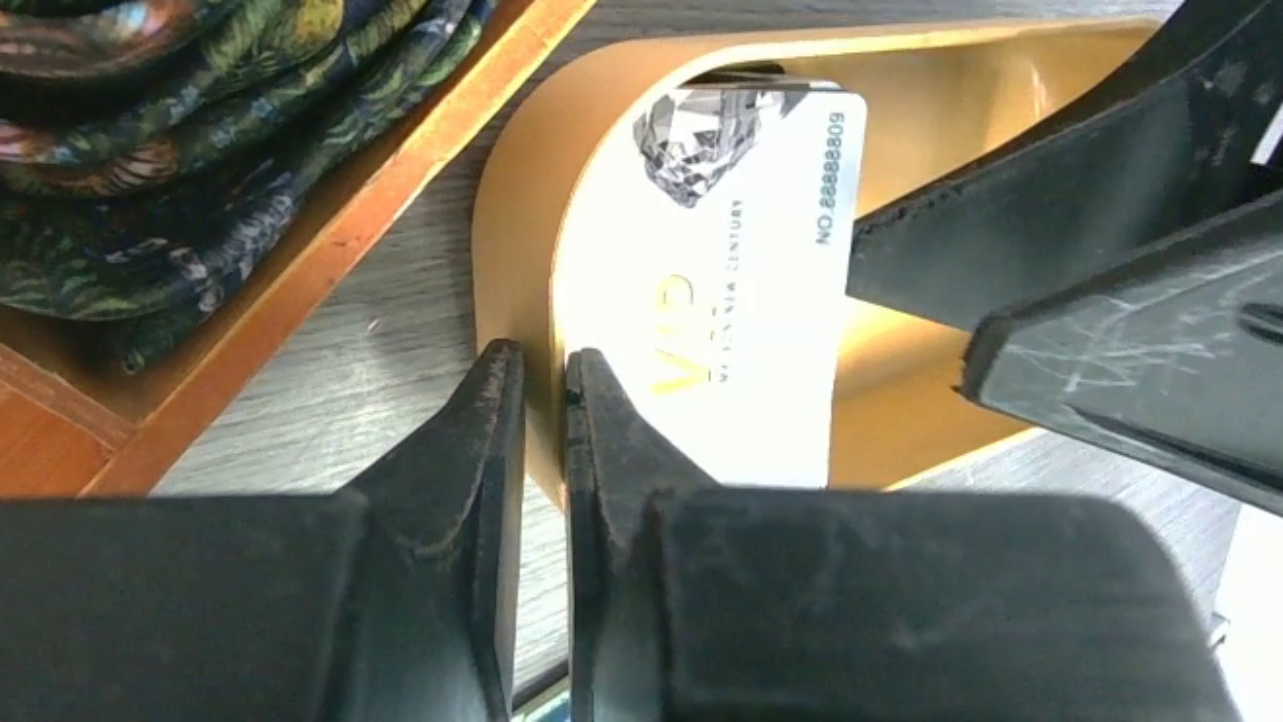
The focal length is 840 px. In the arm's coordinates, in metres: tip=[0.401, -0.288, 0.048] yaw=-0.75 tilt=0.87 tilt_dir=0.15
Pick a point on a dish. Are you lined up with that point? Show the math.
Dish: at (974, 102)
Going straight down, the gripper lands at: (460, 323)
Error right in the image ≈ 0.158 m
Error up in the image ≈ 0.040 m
Image right, in the arm's axes = (cos(yaw), sin(yaw)) = (cos(-0.75), sin(-0.75)) = (0.732, -0.682)
Image up, in the arm's axes = (-sin(yaw), cos(yaw)) = (0.682, 0.732)
Move = error right * image right + error up * image up = 0.158 * (0.732, -0.682) + 0.040 * (0.682, 0.732) = (0.143, -0.078) m
Target = tip + move = (0.401, -0.288) + (0.143, -0.078) = (0.544, -0.366) m
Distance to move = sqrt(0.143^2 + (-0.078)^2) = 0.163 m
Lined up (within 0.02 m)? 0.163 >= 0.02, so no
